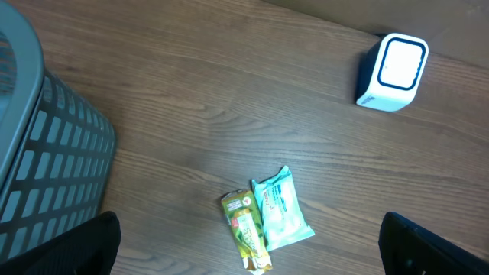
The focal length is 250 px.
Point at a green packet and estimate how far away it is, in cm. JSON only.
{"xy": [238, 202], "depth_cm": 41.5}
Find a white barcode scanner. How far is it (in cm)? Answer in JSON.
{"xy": [394, 61], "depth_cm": 43.8}
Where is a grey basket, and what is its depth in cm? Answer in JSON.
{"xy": [56, 133], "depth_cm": 24.9}
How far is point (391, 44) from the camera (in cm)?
43.4
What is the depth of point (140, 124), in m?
0.462
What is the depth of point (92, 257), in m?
0.080
